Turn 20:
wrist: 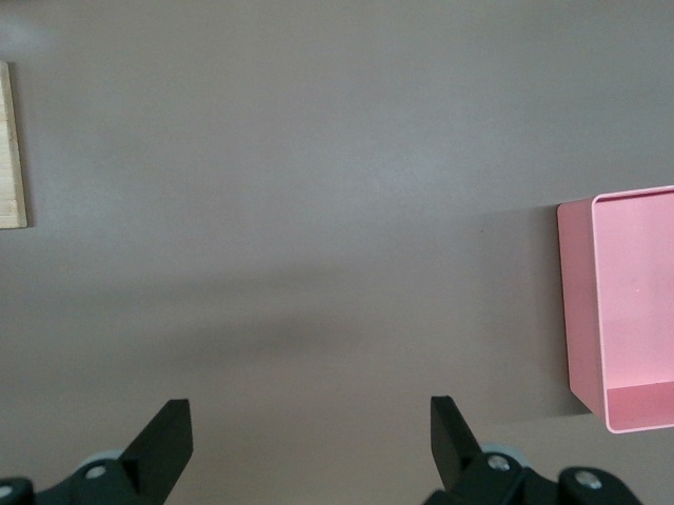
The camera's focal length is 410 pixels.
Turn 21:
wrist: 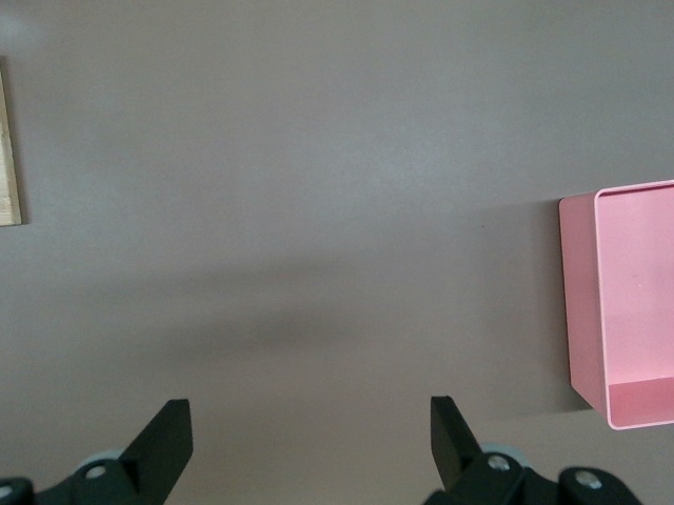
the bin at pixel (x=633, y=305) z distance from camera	62 cm
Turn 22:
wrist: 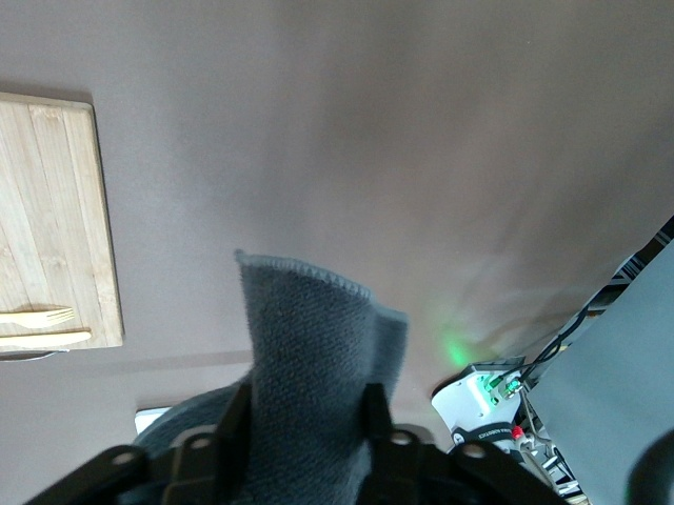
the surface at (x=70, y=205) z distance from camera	38 cm
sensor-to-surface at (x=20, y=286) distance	43 cm
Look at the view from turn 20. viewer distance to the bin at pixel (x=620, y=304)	62 cm
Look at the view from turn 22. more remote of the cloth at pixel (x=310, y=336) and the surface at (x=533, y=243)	the surface at (x=533, y=243)
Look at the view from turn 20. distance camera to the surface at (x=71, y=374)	63 cm
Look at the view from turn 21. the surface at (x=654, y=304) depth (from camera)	62 cm
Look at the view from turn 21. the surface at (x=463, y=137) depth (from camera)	60 cm
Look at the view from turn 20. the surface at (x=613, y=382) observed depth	63 cm
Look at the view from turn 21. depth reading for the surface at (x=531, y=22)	58 cm
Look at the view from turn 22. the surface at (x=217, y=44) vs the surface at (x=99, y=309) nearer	the surface at (x=217, y=44)
